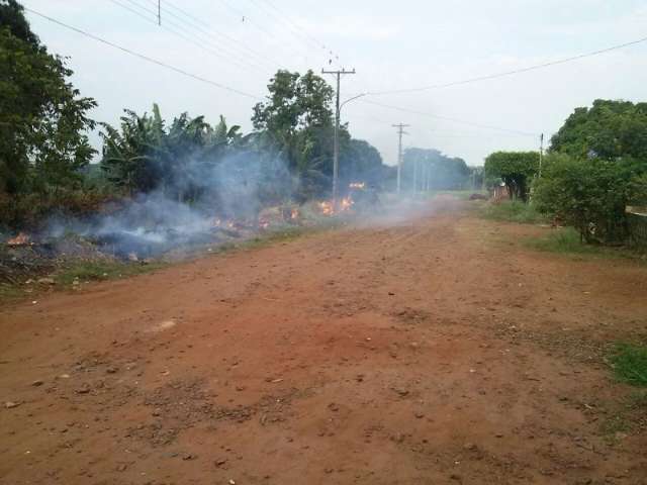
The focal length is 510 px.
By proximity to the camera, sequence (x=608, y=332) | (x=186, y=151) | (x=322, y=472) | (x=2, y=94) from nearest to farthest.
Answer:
(x=322, y=472) < (x=608, y=332) < (x=2, y=94) < (x=186, y=151)

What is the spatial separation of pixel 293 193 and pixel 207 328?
19151 millimetres

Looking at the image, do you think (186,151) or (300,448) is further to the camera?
(186,151)

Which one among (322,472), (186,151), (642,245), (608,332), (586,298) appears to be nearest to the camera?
(322,472)

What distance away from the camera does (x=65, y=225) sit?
11766mm

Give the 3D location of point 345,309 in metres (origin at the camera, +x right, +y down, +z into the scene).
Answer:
(0.32, 0.98, 7.46)

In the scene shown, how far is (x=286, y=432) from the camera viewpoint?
4.07 m

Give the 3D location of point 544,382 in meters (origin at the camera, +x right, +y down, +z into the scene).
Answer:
(2.21, 1.40, 5.11)

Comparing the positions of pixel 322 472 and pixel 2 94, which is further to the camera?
pixel 2 94

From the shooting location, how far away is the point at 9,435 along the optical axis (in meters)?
4.00

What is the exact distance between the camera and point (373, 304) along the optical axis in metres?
7.78

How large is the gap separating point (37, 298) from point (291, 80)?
23.8 m

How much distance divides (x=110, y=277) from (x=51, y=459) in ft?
22.0

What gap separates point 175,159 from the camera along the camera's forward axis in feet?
51.9

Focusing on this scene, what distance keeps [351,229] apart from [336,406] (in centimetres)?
1561

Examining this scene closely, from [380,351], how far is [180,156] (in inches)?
474

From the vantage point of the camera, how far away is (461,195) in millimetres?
64750

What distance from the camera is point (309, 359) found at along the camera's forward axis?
18.2ft

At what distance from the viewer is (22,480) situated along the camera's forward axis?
11.2ft

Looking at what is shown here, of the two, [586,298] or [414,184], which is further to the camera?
[414,184]

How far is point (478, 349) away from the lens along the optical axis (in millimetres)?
5984

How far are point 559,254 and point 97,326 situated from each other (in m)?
11.3

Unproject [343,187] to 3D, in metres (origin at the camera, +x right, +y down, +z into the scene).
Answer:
(1.25, -3.51, 32.44)
